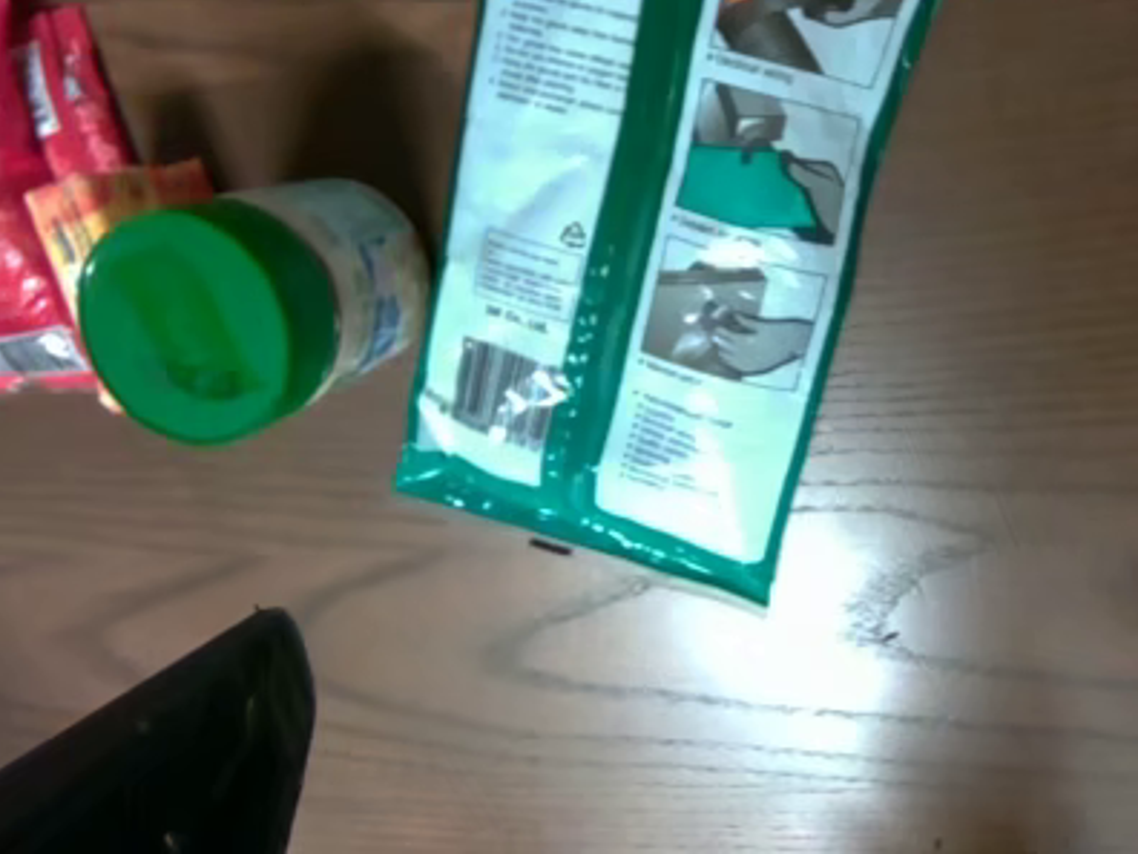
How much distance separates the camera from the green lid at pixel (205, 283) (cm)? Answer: I'd say 24.1 cm.
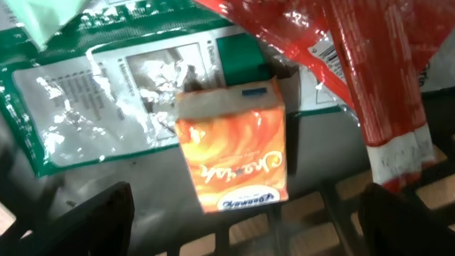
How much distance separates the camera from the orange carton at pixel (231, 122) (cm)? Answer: I'd say 12.8 cm.
